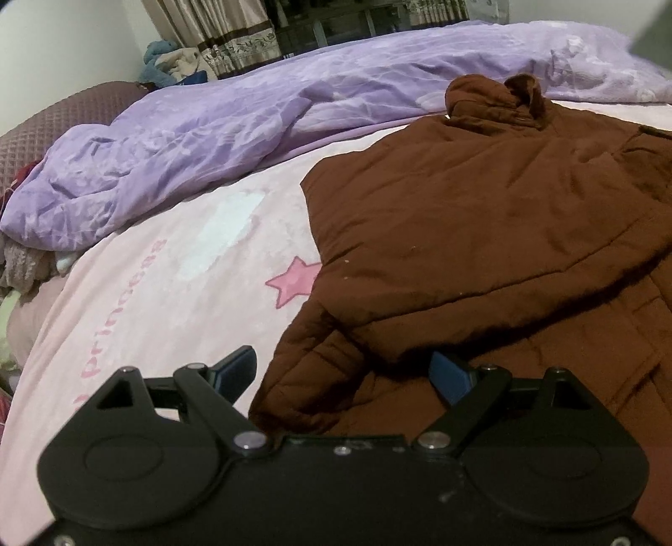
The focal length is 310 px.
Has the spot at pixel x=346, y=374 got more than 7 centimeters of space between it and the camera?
Yes
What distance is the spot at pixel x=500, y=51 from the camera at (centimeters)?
From the lens, the spot at pixel x=500, y=51 is about 38.4 centimeters away.
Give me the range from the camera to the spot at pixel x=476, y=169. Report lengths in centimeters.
The spot at pixel x=476, y=169 appears at a camera distance of 21.4 centimeters.
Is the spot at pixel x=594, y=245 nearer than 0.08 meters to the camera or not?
No
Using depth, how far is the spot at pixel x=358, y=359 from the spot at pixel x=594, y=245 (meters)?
The actual distance between the spot at pixel x=358, y=359 and the spot at pixel x=594, y=245 is close to 0.153 meters.
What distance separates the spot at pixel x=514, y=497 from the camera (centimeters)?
The range from the camera to the spot at pixel x=514, y=497 is 3.8 centimeters.
